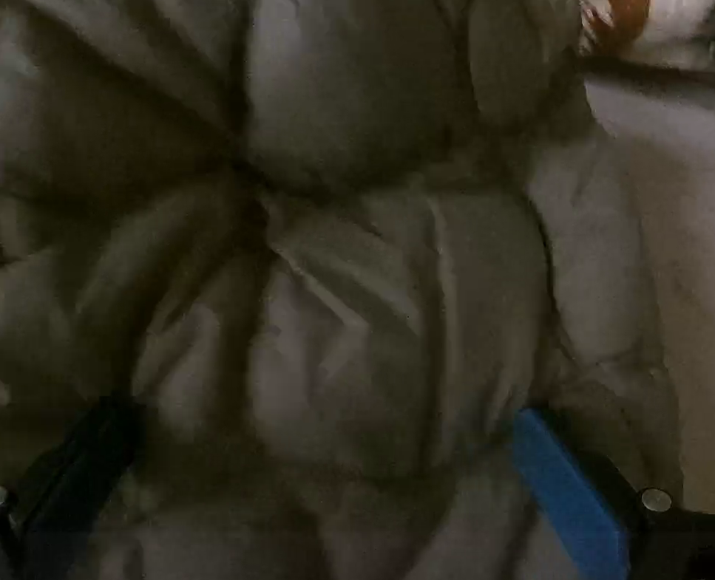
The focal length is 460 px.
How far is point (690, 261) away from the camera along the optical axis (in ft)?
0.691

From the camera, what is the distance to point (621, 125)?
0.816 ft

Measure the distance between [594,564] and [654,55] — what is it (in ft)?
0.914

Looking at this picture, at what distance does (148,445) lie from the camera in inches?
3.88

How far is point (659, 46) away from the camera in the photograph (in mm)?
202

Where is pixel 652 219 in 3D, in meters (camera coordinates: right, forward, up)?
(0.172, 0.223, 0.038)

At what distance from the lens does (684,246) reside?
0.704ft

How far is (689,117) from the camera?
25.0 cm

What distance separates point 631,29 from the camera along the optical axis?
0.200m

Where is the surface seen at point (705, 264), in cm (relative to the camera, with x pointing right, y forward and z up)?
(20.4, 20.9, 1.1)

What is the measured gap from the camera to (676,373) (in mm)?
190

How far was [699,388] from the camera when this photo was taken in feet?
0.608

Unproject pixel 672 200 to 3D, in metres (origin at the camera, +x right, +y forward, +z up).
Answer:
(0.193, 0.226, 0.051)

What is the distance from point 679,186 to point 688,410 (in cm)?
13.7
